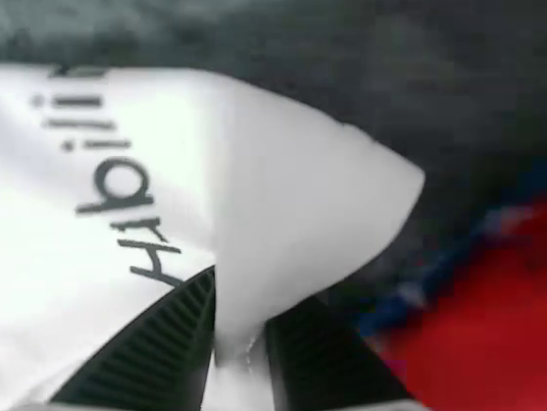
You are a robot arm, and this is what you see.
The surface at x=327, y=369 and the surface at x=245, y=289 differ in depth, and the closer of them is the surface at x=327, y=369.
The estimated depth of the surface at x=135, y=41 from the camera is 9.2 cm.
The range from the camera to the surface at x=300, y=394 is 8.3 cm.
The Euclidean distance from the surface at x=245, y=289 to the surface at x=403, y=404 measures 6.2 cm.
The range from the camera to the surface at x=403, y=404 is 7.7 cm.
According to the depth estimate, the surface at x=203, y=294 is 11.4 cm from the camera.
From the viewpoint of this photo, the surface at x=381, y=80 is 9.2 cm away.
